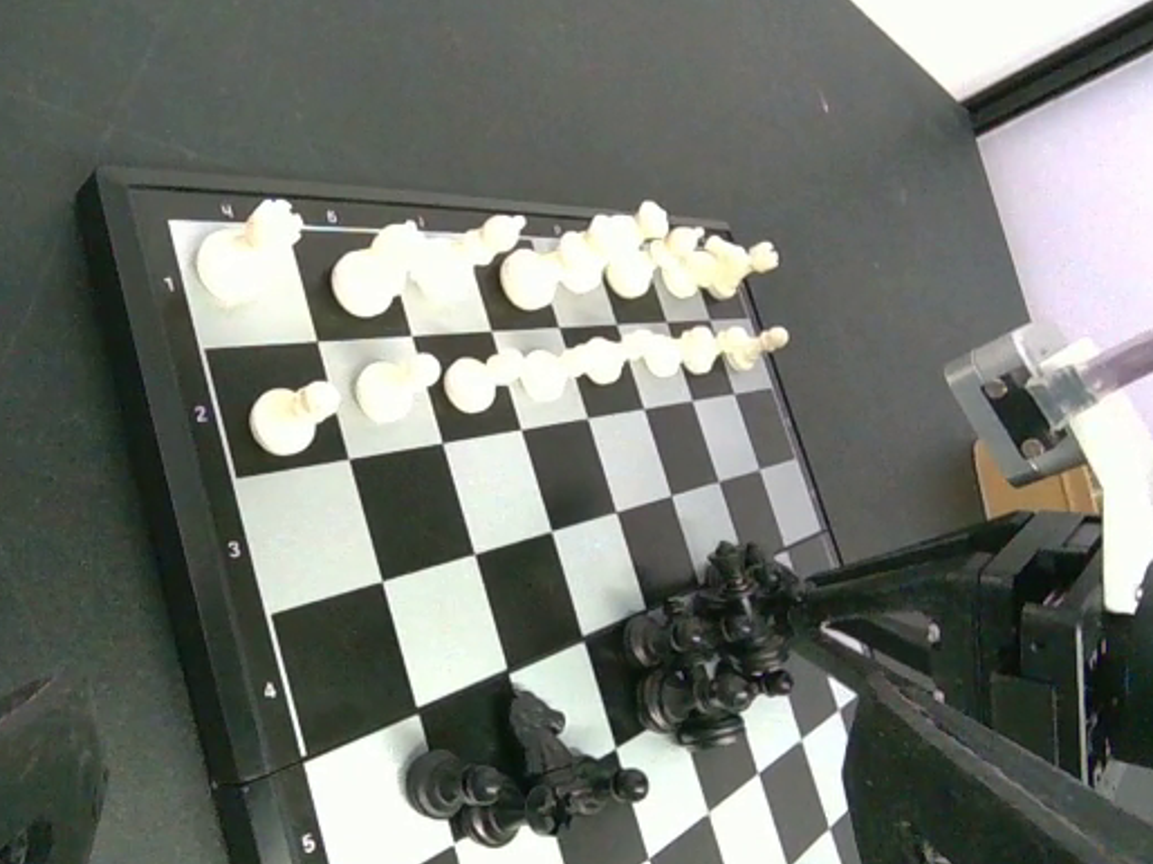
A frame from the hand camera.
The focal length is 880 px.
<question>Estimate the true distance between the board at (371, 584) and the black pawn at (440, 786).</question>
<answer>I'd say 1.9 in.</answer>
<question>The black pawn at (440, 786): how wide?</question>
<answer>I'd say 0.5 in.</answer>
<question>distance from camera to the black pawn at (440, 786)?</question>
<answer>7.9 in, roughly.</answer>
